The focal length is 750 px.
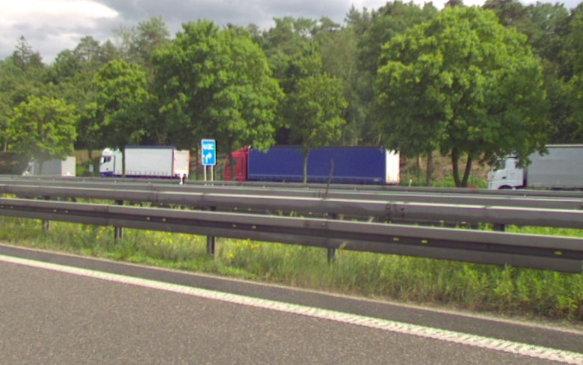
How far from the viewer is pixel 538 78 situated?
40002mm

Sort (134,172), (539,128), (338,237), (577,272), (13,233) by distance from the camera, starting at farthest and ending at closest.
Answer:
(134,172) > (539,128) > (13,233) > (338,237) > (577,272)

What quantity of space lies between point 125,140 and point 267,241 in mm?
45571

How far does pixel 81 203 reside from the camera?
13540mm

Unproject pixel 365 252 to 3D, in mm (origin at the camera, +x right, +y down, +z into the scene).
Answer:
(756, 708, 7945)

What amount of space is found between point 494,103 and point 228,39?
19272 millimetres

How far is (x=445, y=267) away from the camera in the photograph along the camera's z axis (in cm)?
787

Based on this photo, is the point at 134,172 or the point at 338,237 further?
the point at 134,172

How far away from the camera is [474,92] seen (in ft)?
126

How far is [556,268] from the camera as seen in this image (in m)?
6.77

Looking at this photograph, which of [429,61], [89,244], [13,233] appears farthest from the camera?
[429,61]

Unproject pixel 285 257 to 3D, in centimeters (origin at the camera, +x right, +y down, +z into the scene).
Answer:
(-10, 89, 925)

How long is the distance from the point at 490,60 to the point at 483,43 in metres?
0.88

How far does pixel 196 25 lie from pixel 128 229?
39.9m

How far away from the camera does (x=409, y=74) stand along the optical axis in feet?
122

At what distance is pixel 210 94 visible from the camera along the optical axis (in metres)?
49.5

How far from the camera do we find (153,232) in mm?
10150

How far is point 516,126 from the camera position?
38880 mm

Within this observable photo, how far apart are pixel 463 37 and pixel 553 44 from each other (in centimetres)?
4902

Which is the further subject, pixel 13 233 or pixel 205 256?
pixel 13 233

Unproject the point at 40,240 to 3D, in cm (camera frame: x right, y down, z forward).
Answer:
(-396, 89, 1159)

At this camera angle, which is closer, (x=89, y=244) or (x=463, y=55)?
(x=89, y=244)

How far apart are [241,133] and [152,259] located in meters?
38.5
